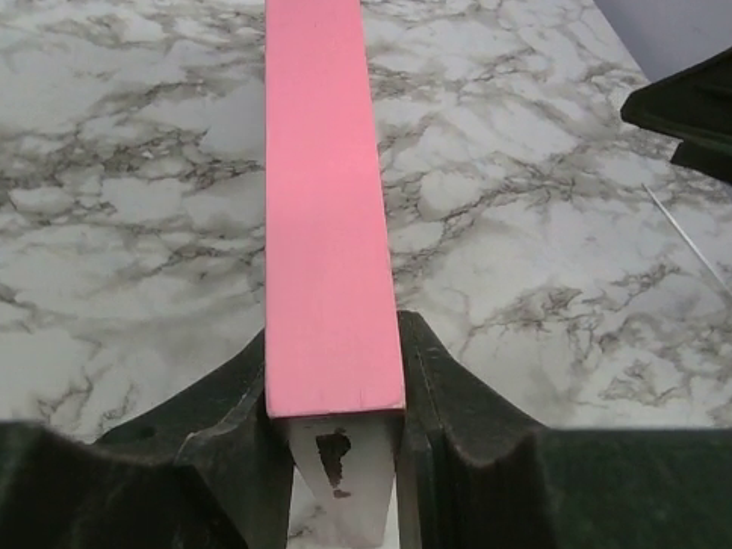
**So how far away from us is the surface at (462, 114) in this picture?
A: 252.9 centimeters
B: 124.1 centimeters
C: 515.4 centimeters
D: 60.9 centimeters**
D

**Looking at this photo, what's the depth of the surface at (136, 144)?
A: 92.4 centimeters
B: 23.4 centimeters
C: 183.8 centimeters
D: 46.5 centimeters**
D

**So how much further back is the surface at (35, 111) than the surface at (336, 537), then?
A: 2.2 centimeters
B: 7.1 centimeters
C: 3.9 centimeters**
B

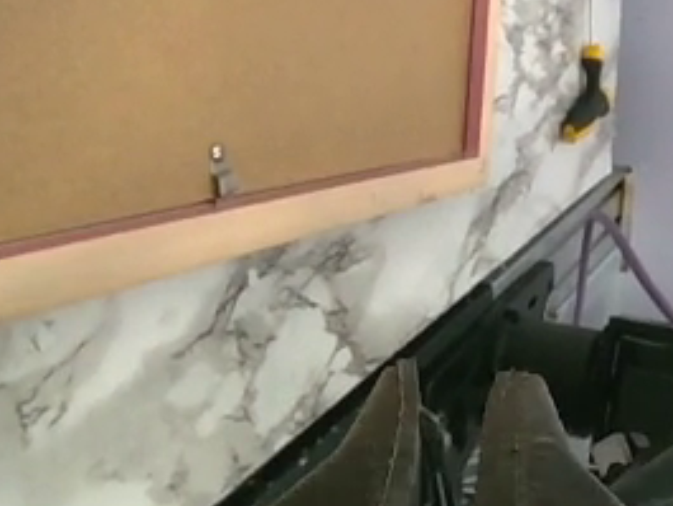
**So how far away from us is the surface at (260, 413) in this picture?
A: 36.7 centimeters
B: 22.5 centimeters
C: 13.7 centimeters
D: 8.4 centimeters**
A

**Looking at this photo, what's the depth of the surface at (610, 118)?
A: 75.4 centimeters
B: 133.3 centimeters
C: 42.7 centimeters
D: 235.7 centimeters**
A

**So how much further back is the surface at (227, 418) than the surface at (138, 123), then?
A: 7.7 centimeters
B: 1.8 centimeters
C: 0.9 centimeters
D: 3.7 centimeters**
A

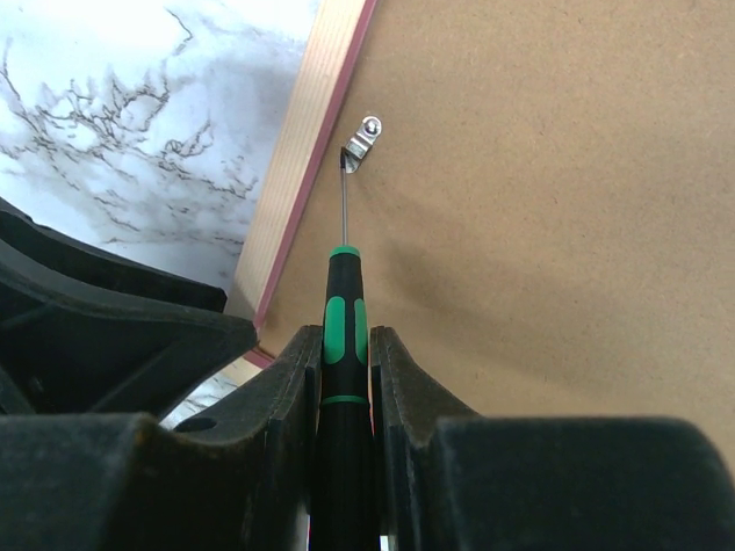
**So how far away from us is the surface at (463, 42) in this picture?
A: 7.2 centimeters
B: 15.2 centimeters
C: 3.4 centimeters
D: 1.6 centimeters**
B

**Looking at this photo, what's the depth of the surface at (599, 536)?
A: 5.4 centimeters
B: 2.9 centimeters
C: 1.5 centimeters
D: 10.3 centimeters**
B

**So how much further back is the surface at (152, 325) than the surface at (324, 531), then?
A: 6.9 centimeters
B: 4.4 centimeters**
A

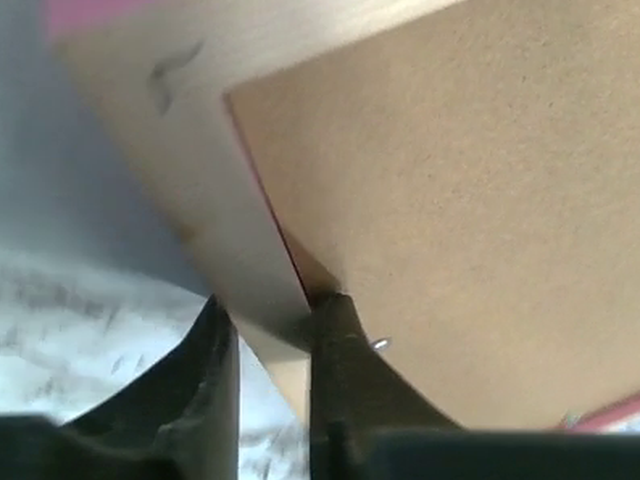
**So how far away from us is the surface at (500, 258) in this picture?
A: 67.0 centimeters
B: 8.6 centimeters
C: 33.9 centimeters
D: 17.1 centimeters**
D

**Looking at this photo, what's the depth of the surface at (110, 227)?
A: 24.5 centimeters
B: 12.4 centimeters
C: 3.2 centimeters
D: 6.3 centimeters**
B

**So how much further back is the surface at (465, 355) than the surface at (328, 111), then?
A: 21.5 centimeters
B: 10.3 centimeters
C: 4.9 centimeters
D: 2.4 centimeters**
B

